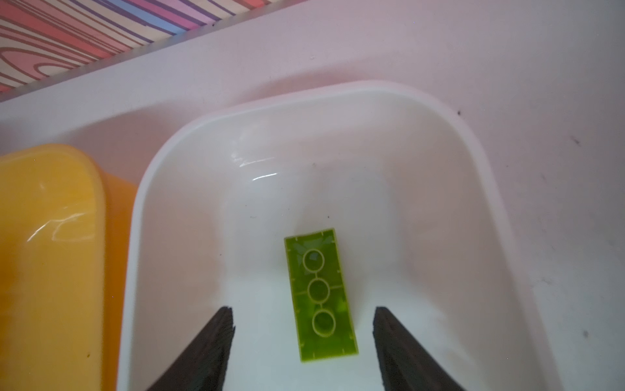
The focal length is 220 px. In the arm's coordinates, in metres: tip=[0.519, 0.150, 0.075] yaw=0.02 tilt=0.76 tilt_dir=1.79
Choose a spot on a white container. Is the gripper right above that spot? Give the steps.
White container: at (359, 158)
Where the gripper would land: (308, 304)
Error right in the image: about 0.035 m
Error up in the image: about 0.087 m
Image right, in the arm's axes = (cos(yaw), sin(yaw)) = (cos(0.02), sin(0.02)) = (1.000, 0.020)
Image up, in the arm's axes = (-sin(yaw), cos(yaw)) = (-0.020, 1.000)
Move = error right * image right + error up * image up = 0.035 * (1.000, 0.020) + 0.087 * (-0.020, 1.000) = (0.033, 0.088) m
Target = tip + move = (0.519, 0.150) + (0.033, 0.088) = (0.552, 0.238) m
Length of the move = sqrt(0.033^2 + 0.088^2) = 0.094 m
Lined up (within 0.02 m)? 0.094 >= 0.02, so no
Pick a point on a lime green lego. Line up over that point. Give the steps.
Lime green lego: at (326, 336)
Where the gripper would land: (308, 304)
Error right in the image: about 0.009 m
Error up in the image: about -0.014 m
Image right, in the arm's axes = (cos(yaw), sin(yaw)) = (cos(0.02), sin(0.02)) = (1.000, 0.020)
Image up, in the arm's axes = (-sin(yaw), cos(yaw)) = (-0.020, 1.000)
Move = error right * image right + error up * image up = 0.009 * (1.000, 0.020) + (-0.014) * (-0.020, 1.000) = (0.009, -0.014) m
Target = tip + move = (0.519, 0.150) + (0.009, -0.014) = (0.528, 0.136) m
Length of the move = sqrt(0.009^2 + (-0.014)^2) = 0.017 m
Lined up already (within 0.02 m)? 0.017 < 0.02, so yes
